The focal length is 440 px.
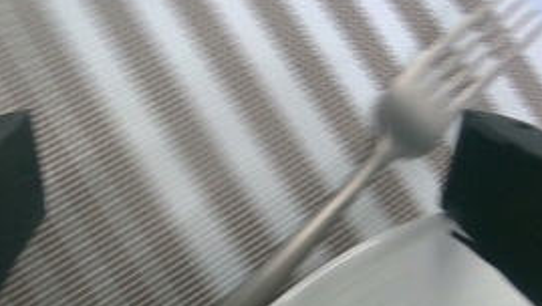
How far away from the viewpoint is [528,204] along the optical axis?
0.265 feet

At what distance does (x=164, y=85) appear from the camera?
13.0 centimetres

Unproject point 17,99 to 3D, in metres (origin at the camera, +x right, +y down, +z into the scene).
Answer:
(-0.073, -0.015, 0.118)

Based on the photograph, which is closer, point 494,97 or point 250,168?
point 250,168

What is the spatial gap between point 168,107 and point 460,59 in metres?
0.098

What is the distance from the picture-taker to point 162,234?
0.120 meters

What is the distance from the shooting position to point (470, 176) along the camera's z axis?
9.1 cm

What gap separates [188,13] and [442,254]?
0.099m

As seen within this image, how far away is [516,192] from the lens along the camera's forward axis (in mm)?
83

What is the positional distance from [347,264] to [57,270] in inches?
2.98

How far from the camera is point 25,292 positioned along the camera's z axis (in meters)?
0.107

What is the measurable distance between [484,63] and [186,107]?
0.101 m

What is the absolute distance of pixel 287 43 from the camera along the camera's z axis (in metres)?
0.143

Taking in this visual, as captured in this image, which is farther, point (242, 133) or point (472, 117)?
point (242, 133)

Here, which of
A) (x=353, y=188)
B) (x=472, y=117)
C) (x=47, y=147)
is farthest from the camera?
(x=353, y=188)

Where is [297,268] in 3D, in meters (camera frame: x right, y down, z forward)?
(0.007, 0.034, 0.127)

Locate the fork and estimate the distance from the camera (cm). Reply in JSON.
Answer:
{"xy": [416, 111], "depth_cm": 14.4}

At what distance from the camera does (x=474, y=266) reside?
0.102 metres
